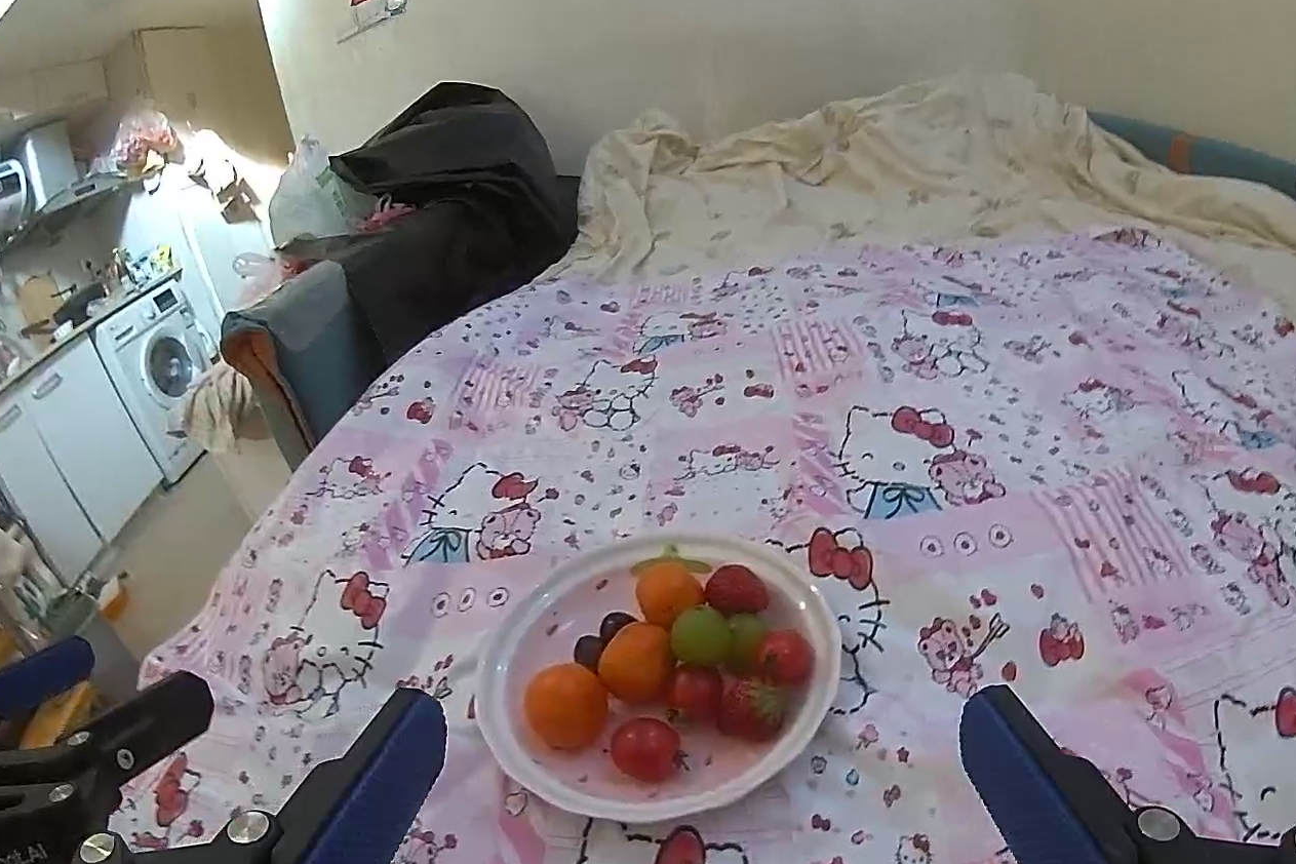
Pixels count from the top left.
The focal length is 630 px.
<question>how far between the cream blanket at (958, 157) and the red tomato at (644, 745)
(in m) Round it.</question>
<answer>approx. 1.39 meters</answer>
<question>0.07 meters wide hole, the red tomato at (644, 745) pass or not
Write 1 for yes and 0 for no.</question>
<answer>1</answer>
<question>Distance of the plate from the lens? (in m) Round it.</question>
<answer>approx. 0.39 meters</answer>
